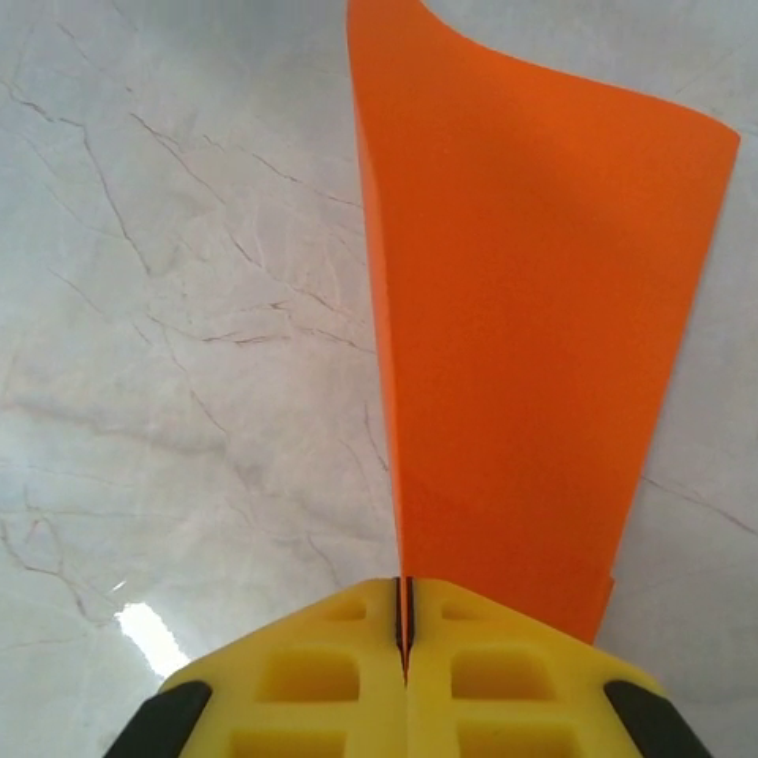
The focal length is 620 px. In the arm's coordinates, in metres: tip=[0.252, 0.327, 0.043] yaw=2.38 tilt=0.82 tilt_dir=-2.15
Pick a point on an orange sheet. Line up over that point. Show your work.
Orange sheet: pixel (542, 204)
Going straight down, the gripper lands at: (437, 611)
Error right in the picture ≈ 0.028 m
Error up in the picture ≈ 0.088 m
Picture right, in the arm's axes = (cos(yaw), sin(yaw)) = (cos(2.38), sin(2.38)) = (-0.724, 0.690)
Picture up, in the arm's axes = (-sin(yaw), cos(yaw)) = (-0.690, -0.724)
Move = error right × picture right + error up × picture up = 0.028 × (-0.724, 0.690) + 0.088 × (-0.690, -0.724) = (-0.081, -0.044) m
Target = tip + move = (0.252, 0.327) + (-0.081, -0.044) = (0.171, 0.283) m
Length of the move = √((-0.081)² + (-0.044)²) = 0.092 m
Already lined up (within 0.02 m)? 0.092 ≥ 0.02, so no
